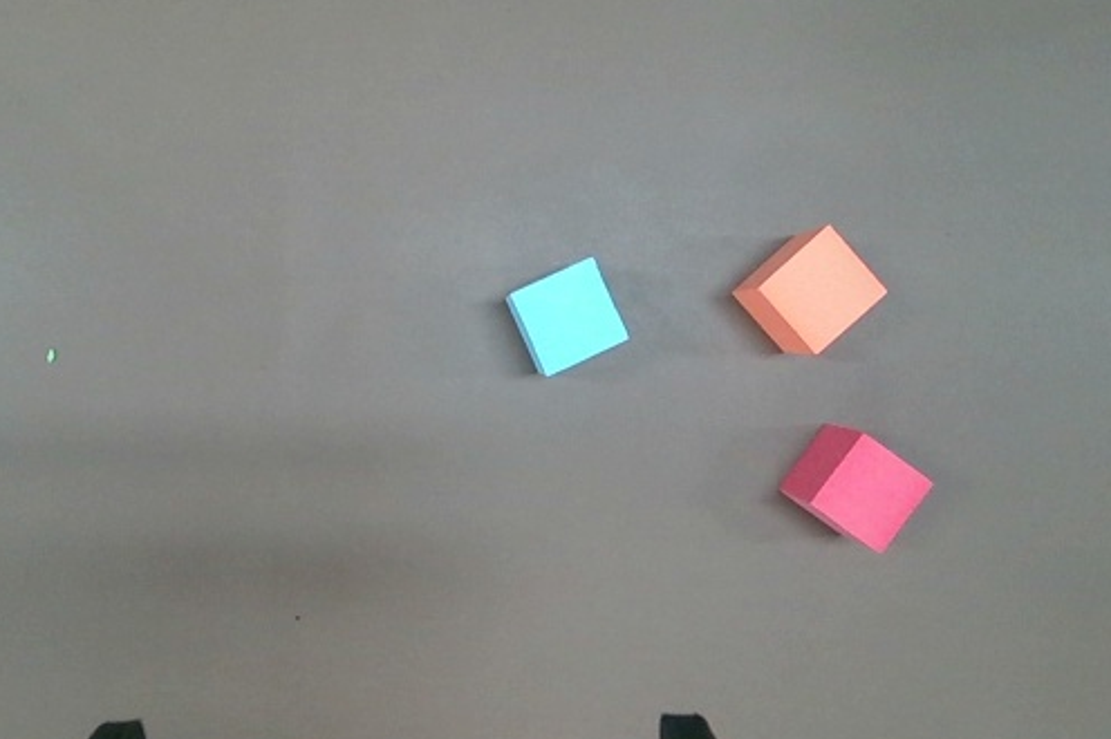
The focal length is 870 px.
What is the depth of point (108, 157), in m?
0.611
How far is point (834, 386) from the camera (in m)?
0.628
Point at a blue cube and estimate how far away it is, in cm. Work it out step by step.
Location: (570, 314)
Endpoints: (520, 339), (610, 298)
Apparent size = √((610 - 520)² + (339 - 298)²) = 99 px
Real size ≈ 6.4 cm
Distance = focal length · real size / apparent size = 870 · 6.4 / 99 = 56.2 cm
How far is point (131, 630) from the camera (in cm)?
64.4
